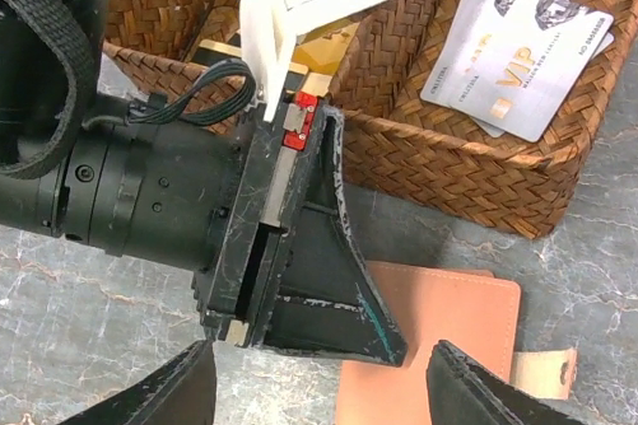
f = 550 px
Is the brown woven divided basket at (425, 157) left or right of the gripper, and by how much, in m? 0.05 meters to the right
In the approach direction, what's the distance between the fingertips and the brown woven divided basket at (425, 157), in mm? roughly 118 millimeters
